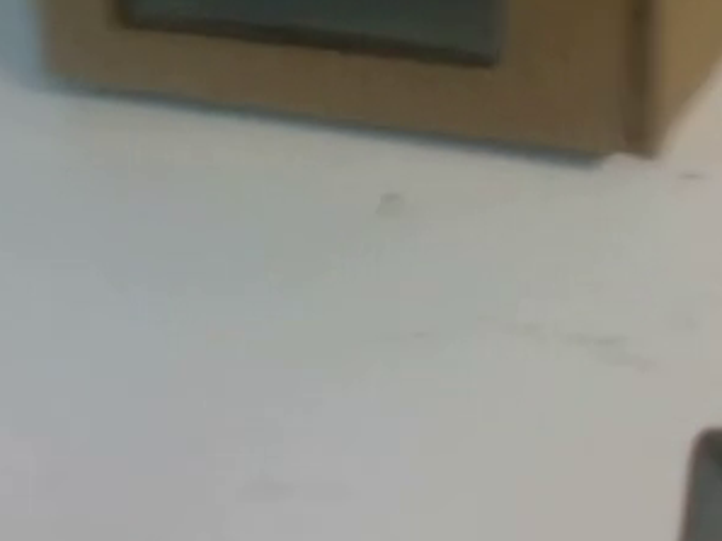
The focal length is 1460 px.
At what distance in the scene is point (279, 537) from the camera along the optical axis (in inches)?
16.26

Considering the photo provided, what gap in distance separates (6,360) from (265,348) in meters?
0.095

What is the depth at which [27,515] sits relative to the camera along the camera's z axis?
1.439 feet

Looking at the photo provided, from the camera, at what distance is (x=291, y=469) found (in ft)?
1.425

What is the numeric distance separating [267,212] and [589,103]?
124 millimetres

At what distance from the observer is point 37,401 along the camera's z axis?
1.584ft

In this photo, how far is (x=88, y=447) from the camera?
1.504 ft

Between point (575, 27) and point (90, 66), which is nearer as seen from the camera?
point (575, 27)

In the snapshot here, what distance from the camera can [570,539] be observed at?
395 mm

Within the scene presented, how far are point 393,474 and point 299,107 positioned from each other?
0.207 metres

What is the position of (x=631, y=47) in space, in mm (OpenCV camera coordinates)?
(88, -73, 491)

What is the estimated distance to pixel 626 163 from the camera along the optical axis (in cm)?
52.9

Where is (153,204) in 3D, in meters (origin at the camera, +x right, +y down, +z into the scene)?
(-0.081, -0.026, 0.568)

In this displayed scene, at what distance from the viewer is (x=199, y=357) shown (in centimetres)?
48.5

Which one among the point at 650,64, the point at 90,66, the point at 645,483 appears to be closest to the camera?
the point at 645,483

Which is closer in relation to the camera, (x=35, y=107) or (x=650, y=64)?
(x=650, y=64)

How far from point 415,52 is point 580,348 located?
0.143 metres

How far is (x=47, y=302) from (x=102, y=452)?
0.303 feet

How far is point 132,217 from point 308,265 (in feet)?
0.289

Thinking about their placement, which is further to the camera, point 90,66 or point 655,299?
point 90,66

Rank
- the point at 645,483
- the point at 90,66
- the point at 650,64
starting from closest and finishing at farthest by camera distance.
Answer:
the point at 645,483 < the point at 650,64 < the point at 90,66

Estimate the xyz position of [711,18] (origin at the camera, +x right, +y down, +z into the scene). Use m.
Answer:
(0.122, -0.088, 0.528)

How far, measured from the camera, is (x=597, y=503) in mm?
404
